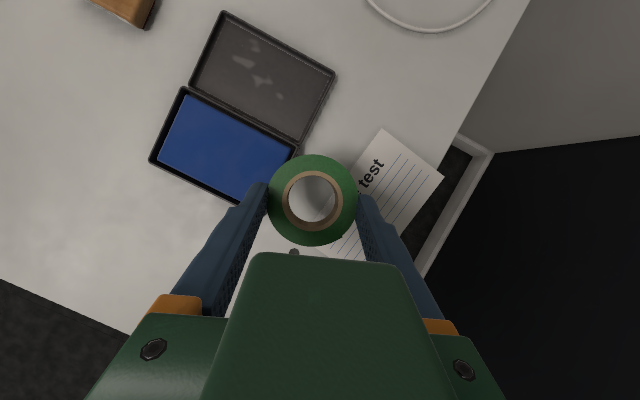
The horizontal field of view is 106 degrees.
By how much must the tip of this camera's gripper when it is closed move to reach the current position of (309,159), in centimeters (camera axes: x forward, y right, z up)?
(-0.8, -0.2, 2.6)

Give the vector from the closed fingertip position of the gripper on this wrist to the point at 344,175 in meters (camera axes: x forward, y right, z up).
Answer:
(-0.006, 0.021, 0.016)

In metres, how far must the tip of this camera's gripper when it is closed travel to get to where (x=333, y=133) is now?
0.09

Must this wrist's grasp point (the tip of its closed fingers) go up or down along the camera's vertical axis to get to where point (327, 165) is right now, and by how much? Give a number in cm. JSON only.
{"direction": "up", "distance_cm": 2.2}

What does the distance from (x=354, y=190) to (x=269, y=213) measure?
59mm

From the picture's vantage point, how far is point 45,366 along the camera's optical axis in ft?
3.53

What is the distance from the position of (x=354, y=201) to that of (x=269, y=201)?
5.7 cm

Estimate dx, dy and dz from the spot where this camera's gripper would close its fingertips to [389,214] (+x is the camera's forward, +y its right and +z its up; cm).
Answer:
(6.5, 7.1, -1.4)

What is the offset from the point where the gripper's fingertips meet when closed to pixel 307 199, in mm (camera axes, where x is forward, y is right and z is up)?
(63, -7, 0)

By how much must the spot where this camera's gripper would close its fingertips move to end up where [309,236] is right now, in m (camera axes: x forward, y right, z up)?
(-0.003, -0.002, -0.025)

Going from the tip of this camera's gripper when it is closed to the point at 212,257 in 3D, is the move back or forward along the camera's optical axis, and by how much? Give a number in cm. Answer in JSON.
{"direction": "back", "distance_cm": 7.8}

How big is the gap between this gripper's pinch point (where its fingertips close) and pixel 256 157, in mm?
76

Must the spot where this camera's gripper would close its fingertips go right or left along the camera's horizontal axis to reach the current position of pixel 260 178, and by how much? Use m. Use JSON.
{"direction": "left", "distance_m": 0.047}

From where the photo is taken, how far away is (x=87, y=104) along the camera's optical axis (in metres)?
0.22

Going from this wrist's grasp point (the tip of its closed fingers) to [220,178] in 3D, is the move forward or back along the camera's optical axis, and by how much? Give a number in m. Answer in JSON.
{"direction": "forward", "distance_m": 0.045}

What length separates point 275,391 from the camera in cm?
2.8

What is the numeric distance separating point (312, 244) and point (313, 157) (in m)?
0.06

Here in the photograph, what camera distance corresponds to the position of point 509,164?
84.0 cm

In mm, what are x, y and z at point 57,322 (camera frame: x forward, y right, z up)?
(1057, -1134, -529)

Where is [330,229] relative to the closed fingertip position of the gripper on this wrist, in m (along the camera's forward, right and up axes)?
(-0.003, 0.012, -0.020)
